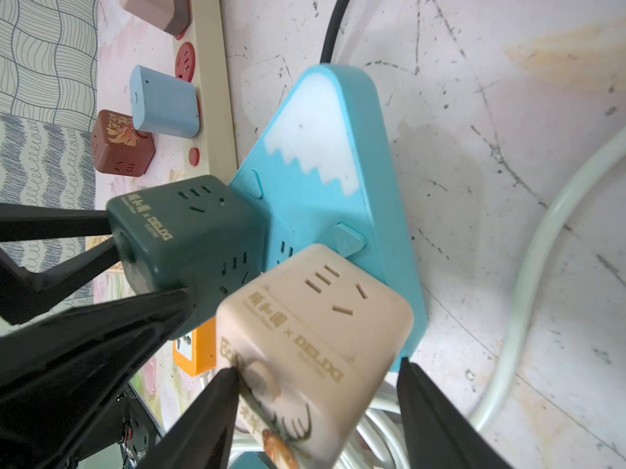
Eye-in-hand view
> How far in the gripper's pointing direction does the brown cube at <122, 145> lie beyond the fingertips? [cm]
Approx. 28 cm
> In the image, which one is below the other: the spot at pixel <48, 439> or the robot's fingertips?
The spot at pixel <48, 439>
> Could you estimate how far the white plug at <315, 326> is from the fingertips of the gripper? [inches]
Approx. 1 in
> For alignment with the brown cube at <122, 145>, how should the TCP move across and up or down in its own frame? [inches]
10 in left, 1 in up
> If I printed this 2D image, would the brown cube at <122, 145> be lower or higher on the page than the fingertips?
Higher
